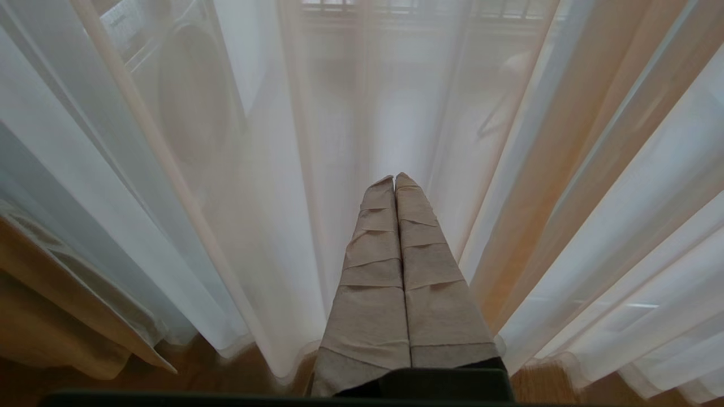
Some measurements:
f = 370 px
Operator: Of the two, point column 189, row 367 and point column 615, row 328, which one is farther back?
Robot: point column 189, row 367
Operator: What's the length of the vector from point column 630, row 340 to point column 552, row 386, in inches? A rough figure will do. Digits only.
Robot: 12
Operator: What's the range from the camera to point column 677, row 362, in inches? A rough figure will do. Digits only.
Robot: 38
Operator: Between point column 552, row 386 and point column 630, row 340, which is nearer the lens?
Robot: point column 630, row 340
